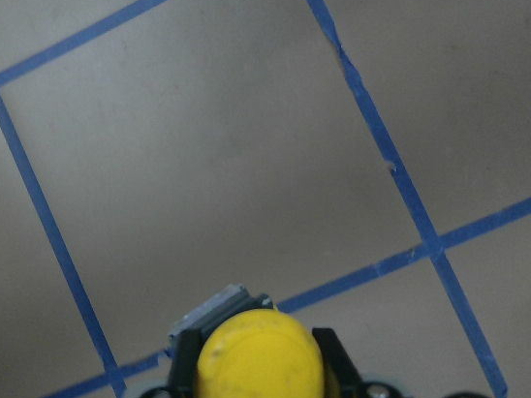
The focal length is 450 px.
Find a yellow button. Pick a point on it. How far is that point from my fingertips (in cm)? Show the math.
Where the fingertips would meet: at (256, 356), depth ≈ 16.0 cm
Yellow button: at (261, 373), depth ≈ 13.2 cm
Forward = object depth - fingertip depth = 13.2 - 16.0 = -2.8 cm
Right of the fingertips ≈ -0.1 cm
Down from the fingertips ≈ -0.5 cm
Total distance = √(forward² + right² + down²) = √((-2.8)² + (-0.1)² + (-0.5)²) = 2.8 cm
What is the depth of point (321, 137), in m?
0.307
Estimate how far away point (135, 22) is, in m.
0.325
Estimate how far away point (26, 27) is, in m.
0.337
